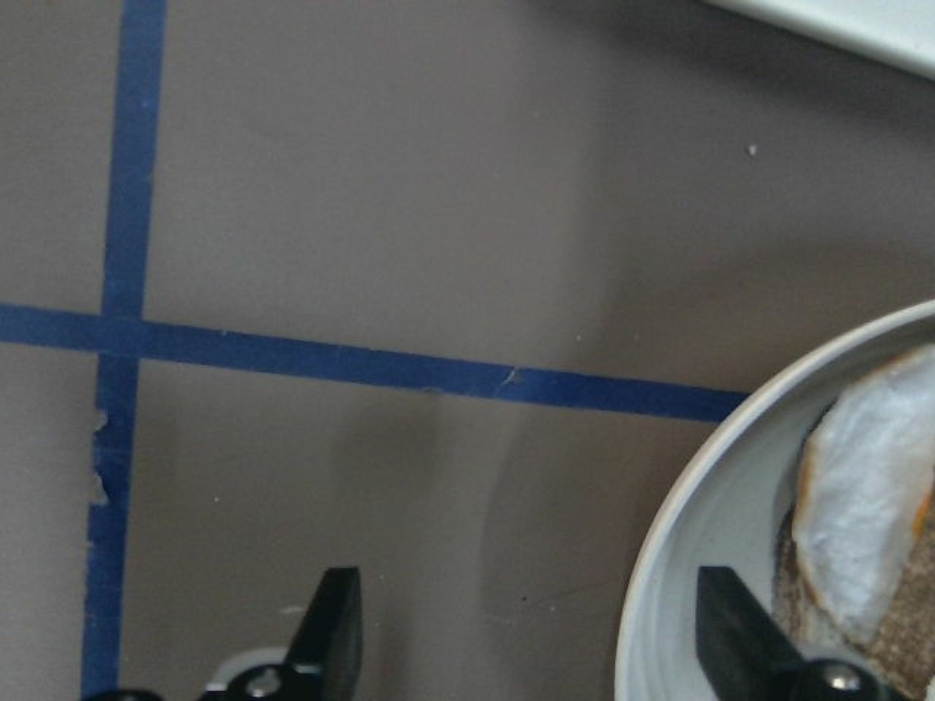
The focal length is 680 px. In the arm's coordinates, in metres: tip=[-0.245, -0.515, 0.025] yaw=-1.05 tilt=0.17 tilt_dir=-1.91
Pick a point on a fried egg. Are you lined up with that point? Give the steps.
Fried egg: at (868, 456)
Where the gripper would land: (502, 530)
Gap right in the image ≈ 0.089 m
Gap up in the image ≈ 0.029 m
Image right, in the arm's axes = (cos(yaw), sin(yaw)) = (cos(-1.05), sin(-1.05)) = (0.498, -0.867)
Image up, in the arm's axes = (-sin(yaw), cos(yaw)) = (0.867, 0.498)
Move = gap right × image right + gap up × image up = 0.089 × (0.498, -0.867) + 0.029 × (0.867, 0.498) = (0.069, -0.063) m
New position = tip + move = (-0.245, -0.515) + (0.069, -0.063) = (-0.176, -0.578) m
Length of the move = √(0.069² + (-0.063)²) = 0.093 m
Lined up (within 0.02 m)? 0.093 ≥ 0.02, so no
